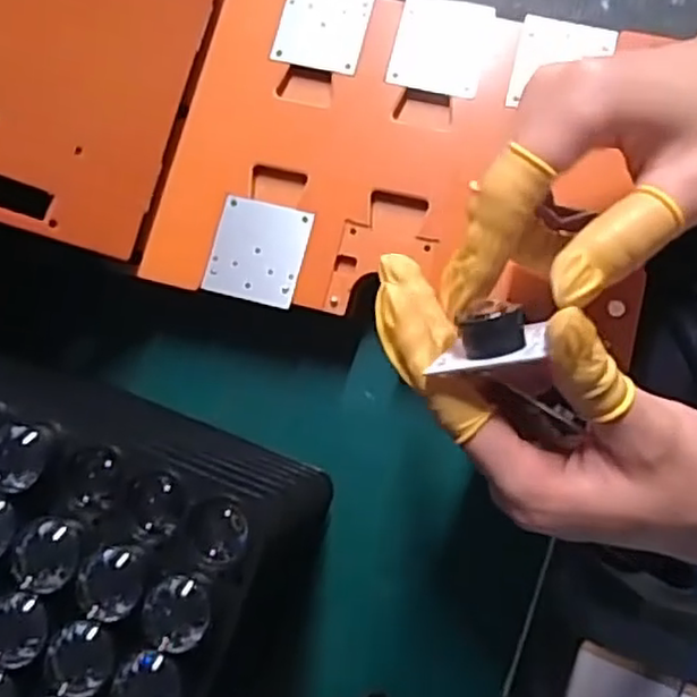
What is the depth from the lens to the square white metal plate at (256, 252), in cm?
36.5
